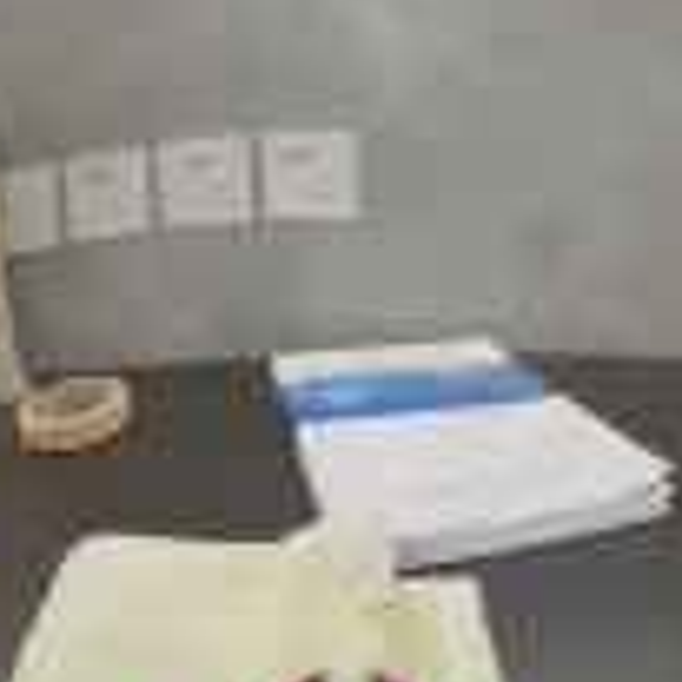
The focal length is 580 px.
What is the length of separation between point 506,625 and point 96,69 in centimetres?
59.9

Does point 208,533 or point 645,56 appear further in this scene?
point 645,56

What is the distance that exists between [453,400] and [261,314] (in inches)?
9.42

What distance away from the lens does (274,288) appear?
587 mm

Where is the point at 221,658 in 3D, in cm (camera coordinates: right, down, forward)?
(-4.2, 10.9, 17.7)

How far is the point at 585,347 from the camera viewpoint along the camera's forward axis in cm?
61.5

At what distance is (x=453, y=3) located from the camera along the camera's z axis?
0.513m

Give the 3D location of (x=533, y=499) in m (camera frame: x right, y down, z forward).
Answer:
(0.109, 0.086, 0.304)

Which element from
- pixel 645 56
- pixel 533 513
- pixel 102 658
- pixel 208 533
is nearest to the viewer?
pixel 102 658

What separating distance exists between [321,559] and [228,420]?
0.873 feet

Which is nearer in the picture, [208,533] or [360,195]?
[208,533]

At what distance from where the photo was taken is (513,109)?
545 millimetres

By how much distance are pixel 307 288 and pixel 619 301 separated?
34.4 cm

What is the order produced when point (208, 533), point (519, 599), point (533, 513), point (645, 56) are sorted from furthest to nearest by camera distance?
point (645, 56)
point (208, 533)
point (533, 513)
point (519, 599)

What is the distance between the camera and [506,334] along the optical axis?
608mm

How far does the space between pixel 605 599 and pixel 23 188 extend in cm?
62.6

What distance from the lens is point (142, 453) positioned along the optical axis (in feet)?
1.355

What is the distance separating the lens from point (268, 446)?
1.372 feet

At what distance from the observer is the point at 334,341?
604 millimetres

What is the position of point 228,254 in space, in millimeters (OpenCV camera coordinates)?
(-112, -90, 575)

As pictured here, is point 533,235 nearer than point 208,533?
No

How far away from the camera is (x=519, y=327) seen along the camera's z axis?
60.7 centimetres

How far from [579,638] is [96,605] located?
21.0 centimetres
